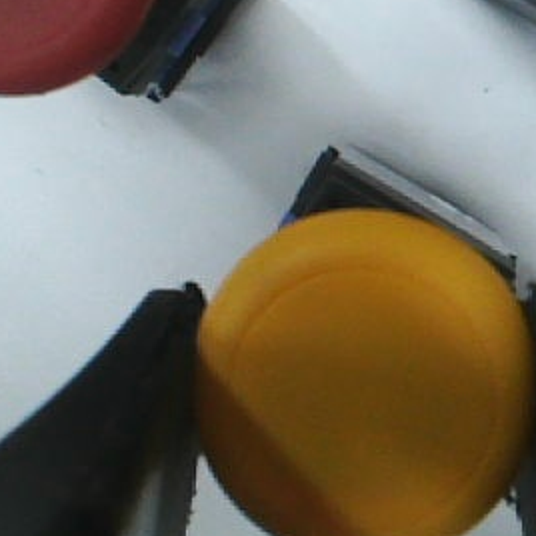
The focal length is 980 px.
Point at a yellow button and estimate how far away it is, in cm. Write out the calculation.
Pixel: (367, 377)
Edge pixels: (199, 386), (531, 386)
Size in pixels = 531 - 199 = 332 px
True size ≈ 3.8 cm
Depth = focal length · true size / size in pixels = 980 · 3.8 / 332 = 11.2 cm
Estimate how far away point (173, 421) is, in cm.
10.7
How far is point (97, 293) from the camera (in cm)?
19.6
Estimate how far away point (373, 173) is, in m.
0.17
